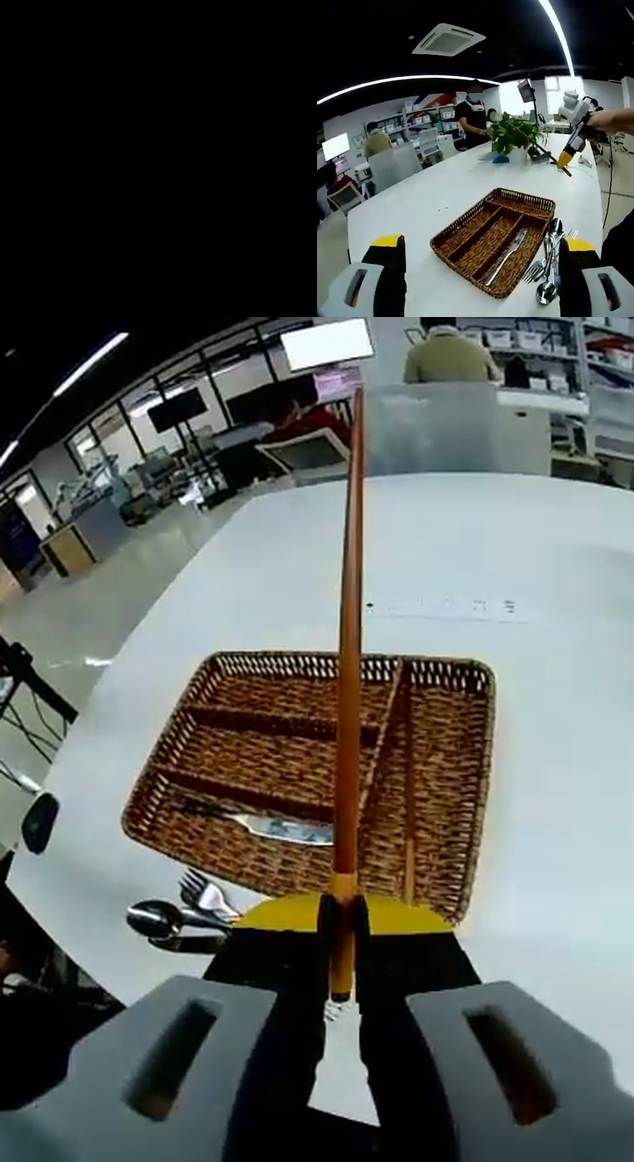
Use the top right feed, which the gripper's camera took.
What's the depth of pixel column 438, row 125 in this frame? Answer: 4.376 meters.
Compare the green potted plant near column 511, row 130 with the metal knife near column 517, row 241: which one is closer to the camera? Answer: The metal knife.
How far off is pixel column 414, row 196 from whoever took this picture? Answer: 0.687 meters.
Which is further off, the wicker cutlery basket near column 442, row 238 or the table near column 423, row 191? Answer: The table.
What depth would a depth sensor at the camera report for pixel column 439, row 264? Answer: 0.295 meters.
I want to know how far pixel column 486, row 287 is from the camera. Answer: 0.185 meters.
